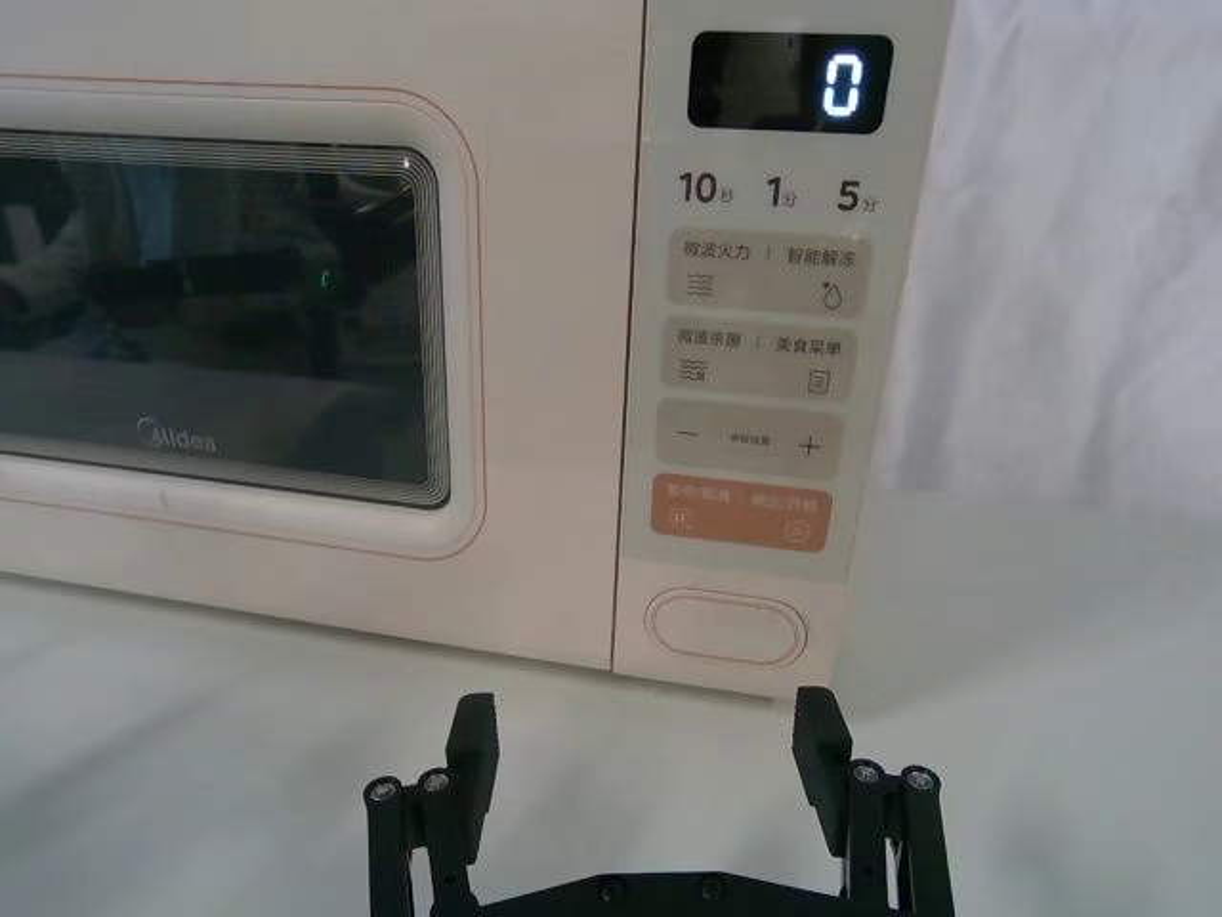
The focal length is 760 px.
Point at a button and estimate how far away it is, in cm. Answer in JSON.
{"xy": [707, 625], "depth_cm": 26.9}
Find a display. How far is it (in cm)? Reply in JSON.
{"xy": [757, 81], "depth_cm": 20.1}
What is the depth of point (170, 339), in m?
0.276
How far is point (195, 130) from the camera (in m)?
0.239
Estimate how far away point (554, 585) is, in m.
0.276
